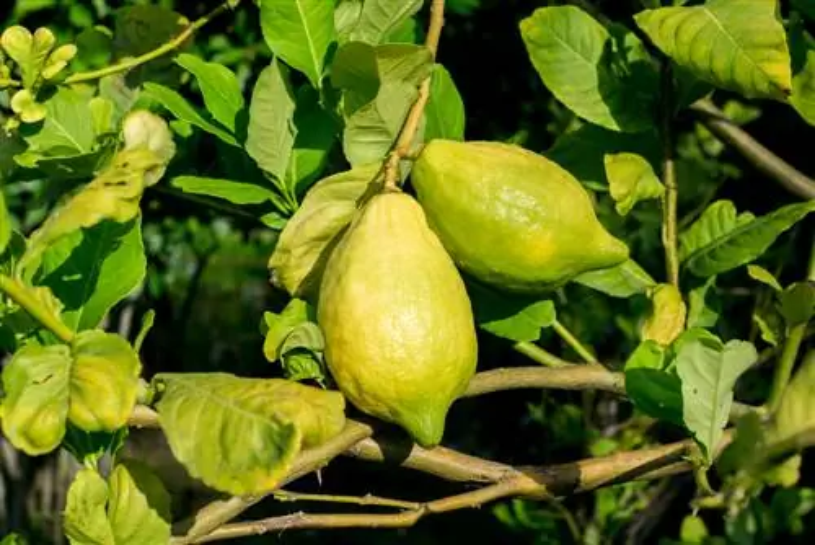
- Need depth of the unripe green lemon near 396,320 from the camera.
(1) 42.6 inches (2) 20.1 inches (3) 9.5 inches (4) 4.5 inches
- 1
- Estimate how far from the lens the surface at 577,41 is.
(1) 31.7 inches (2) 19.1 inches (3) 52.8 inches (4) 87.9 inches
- 3
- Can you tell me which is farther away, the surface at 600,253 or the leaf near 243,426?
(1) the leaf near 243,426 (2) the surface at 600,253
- 2
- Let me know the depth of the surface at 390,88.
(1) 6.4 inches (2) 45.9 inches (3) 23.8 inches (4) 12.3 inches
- 2
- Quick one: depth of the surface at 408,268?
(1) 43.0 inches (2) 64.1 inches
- 1
